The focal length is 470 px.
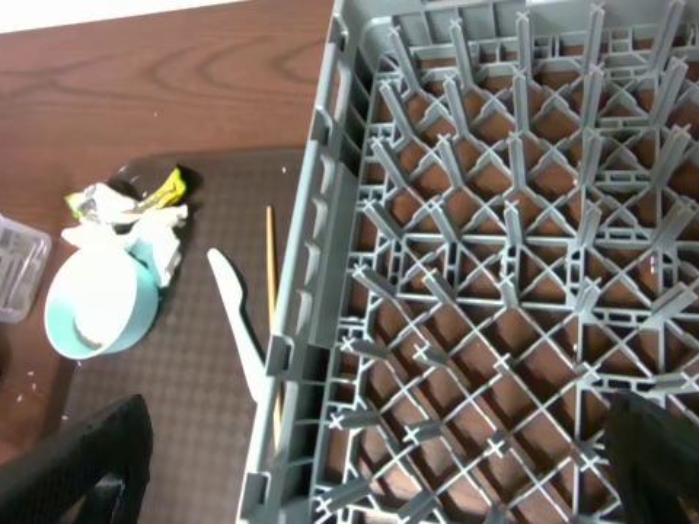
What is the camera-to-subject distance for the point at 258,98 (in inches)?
21.87

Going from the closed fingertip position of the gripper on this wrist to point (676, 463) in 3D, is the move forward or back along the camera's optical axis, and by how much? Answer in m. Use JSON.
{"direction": "back", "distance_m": 0.027}

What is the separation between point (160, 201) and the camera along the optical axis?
1.779 feet

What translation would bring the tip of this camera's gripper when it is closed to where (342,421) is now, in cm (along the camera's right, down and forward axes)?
(-1.1, 8.6, 26.4)

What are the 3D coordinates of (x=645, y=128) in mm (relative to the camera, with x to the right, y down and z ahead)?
(244, -110, 370)

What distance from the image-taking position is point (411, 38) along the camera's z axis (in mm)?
466

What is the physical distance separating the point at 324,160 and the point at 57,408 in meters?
0.41

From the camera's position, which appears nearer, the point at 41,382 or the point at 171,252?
the point at 171,252

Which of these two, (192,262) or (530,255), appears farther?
(192,262)

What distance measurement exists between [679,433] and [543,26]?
0.44 m

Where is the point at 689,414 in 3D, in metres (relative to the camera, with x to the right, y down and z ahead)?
(0.237, 0.106, 0.311)

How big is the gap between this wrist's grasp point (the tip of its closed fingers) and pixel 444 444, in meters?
0.30

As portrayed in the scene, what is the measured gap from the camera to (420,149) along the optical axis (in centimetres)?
45.0

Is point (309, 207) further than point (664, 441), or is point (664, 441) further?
point (309, 207)

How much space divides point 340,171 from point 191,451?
29.8cm

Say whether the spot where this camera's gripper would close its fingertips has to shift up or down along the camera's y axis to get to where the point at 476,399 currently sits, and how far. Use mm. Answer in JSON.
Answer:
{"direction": "down", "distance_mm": 76}

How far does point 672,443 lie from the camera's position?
0.07m

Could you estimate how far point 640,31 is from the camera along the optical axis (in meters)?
0.39

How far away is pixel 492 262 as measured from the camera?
39.0cm

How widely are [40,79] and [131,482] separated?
2.716ft

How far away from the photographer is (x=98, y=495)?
78 mm

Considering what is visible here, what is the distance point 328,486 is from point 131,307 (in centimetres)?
25.3

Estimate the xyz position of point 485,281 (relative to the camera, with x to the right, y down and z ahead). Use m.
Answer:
(0.115, 0.016, 0.391)

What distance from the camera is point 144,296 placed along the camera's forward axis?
0.49m

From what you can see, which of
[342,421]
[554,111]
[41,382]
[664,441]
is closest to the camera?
[664,441]

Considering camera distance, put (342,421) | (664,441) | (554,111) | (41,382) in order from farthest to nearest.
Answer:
(41,382) → (554,111) → (342,421) → (664,441)

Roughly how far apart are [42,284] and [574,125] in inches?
24.38
